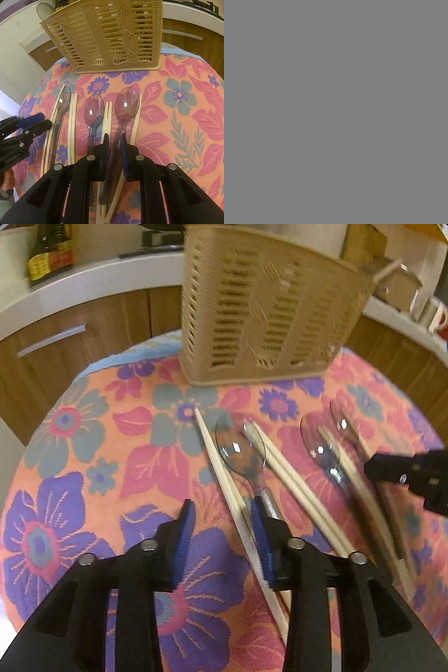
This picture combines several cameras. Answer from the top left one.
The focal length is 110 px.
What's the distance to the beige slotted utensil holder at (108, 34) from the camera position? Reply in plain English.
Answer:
4.8 in, roughly.
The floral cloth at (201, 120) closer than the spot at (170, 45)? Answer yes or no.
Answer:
Yes
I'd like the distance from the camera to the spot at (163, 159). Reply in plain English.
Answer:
Close to 4.4 in.
